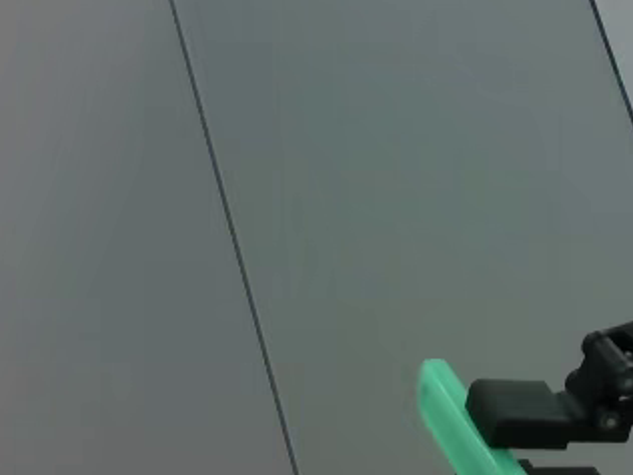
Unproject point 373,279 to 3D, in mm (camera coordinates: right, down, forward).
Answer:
(36, 27, 770)

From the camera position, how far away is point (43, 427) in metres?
0.61

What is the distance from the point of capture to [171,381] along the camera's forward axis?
660 millimetres

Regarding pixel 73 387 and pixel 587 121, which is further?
pixel 587 121

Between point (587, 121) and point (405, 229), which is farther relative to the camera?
point (587, 121)

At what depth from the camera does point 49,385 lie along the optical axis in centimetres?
61.9

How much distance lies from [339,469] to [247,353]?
0.09 meters

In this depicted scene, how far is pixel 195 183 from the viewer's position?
719mm

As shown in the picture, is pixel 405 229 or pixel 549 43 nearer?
pixel 405 229

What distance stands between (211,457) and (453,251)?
247 millimetres

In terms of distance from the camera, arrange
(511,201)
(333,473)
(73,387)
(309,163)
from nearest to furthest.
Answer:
(73,387) → (333,473) → (309,163) → (511,201)

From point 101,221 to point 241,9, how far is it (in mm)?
196

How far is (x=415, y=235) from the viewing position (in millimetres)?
805

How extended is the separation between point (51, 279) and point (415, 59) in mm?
343

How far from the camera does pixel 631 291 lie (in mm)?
909

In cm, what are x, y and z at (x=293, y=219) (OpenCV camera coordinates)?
(-1.4, -1.1, 75.1)

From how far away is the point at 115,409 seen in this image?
2.083 feet

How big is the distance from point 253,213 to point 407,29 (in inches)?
8.64

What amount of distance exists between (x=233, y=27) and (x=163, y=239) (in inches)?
6.54

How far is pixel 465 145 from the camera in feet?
2.84

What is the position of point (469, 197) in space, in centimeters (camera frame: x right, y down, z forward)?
(10.5, -2.8, 84.9)

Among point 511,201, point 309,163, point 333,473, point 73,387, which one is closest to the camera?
point 73,387

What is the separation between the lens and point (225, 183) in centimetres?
73.2
